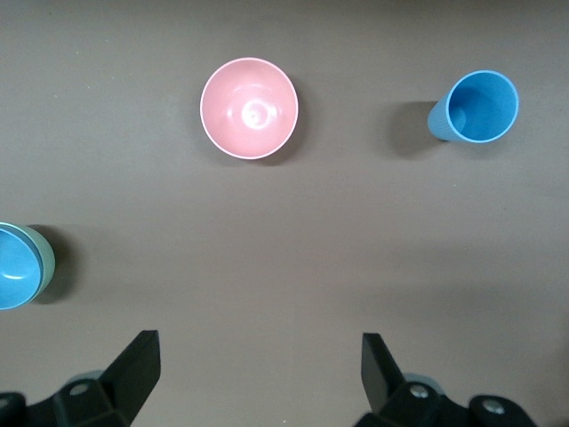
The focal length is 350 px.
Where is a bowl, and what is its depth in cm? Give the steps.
Position in the image: (250, 101)
Opposite edges: (214, 73), (284, 143)
Apparent size = √((284 − 214)² + (143 − 73)²) = 99 px
True size ≈ 13.6 cm
Depth = focal length × true size / apparent size = 350 × 13.6 / 99 = 48.1 cm
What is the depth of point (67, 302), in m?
0.58
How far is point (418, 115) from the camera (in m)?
0.51
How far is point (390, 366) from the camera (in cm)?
11.8
